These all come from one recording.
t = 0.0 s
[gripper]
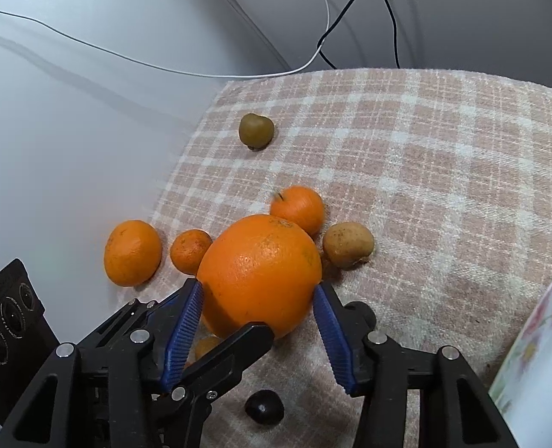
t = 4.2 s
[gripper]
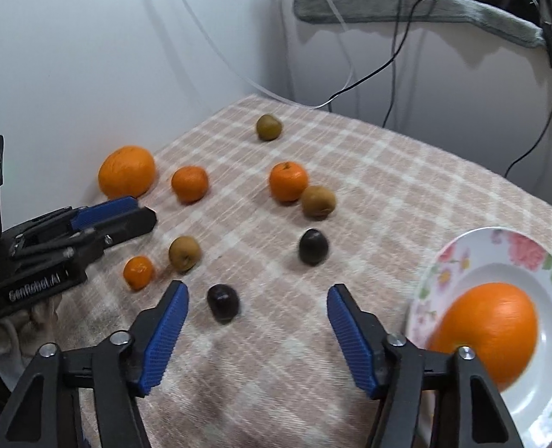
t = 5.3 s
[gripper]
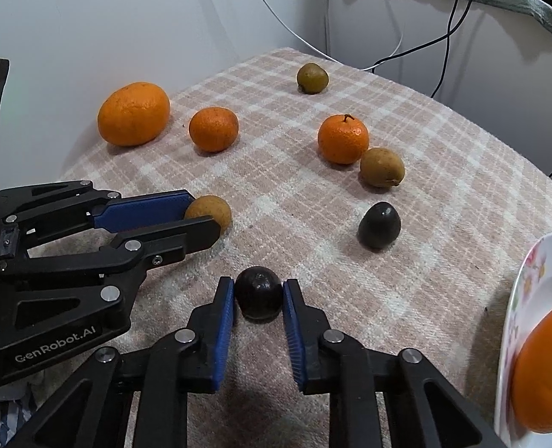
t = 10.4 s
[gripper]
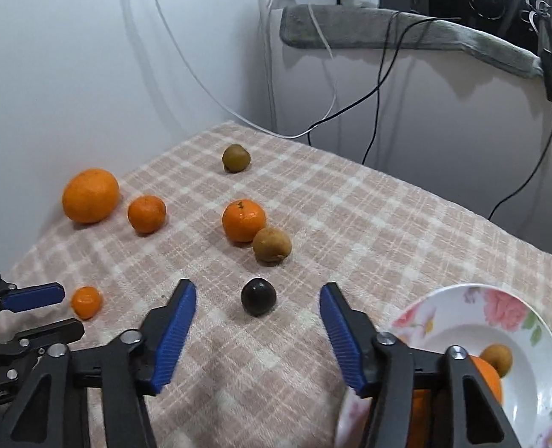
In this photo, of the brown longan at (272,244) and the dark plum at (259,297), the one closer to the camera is the dark plum.
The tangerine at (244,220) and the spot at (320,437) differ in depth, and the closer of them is the spot at (320,437).
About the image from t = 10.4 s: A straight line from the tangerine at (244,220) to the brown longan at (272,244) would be 32 mm long.
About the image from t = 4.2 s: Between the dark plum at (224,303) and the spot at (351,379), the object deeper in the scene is the dark plum at (224,303).
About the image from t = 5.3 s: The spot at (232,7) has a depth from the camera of 256 mm.
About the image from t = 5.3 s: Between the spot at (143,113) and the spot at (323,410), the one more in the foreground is the spot at (323,410).
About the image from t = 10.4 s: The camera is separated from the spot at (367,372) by 67 mm.
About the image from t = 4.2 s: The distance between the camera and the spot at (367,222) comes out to 213 mm.
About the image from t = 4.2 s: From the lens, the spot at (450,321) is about 99 mm away.
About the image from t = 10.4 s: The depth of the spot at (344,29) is 316 mm.
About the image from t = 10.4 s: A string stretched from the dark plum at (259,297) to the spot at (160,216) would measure 132 mm.
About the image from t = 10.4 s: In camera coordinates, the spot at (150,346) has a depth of 70 mm.
